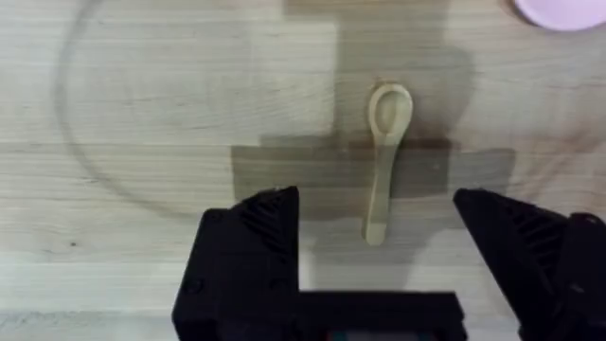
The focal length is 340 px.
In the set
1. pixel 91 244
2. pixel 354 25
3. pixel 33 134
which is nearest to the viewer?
pixel 354 25

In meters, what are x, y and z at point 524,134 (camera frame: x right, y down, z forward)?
(0.140, -0.024, 0.216)

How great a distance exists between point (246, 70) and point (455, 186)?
15.4 cm

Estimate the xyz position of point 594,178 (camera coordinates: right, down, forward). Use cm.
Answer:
(19.5, 0.3, 22.9)

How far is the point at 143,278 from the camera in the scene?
0.840 feet

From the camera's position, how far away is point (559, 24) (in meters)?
0.178

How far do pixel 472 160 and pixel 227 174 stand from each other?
0.518ft

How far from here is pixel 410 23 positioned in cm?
18.8

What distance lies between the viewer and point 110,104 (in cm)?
20.4

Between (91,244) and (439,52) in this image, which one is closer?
(439,52)

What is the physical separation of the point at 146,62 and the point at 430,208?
0.659ft

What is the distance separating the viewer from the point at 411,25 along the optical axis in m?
0.189

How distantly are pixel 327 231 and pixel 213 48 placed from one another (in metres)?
0.138

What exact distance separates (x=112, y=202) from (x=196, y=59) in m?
0.113

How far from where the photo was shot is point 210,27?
188 millimetres

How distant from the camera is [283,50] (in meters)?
0.193

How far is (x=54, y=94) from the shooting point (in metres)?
0.201

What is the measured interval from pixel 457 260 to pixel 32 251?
30.7cm

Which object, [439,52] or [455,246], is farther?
[455,246]

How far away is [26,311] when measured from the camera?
267 millimetres

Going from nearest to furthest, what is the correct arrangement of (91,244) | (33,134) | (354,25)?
1. (354,25)
2. (33,134)
3. (91,244)

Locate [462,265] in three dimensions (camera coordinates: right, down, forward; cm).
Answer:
(12.1, 6.8, 25.7)

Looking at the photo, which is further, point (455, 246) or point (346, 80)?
point (455, 246)
